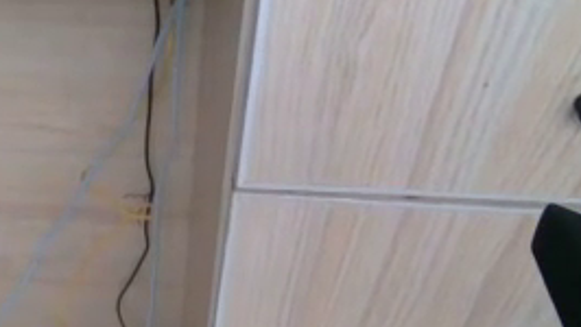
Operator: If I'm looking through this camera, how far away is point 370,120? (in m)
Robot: 0.353 metres.
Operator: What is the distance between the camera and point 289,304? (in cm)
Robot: 43.1 centimetres.
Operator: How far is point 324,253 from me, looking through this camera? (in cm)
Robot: 40.6 centimetres.
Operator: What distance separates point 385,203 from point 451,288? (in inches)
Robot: 3.3 inches.
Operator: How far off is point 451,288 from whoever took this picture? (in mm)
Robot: 433 millimetres.
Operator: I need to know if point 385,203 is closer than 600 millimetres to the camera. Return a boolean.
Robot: True
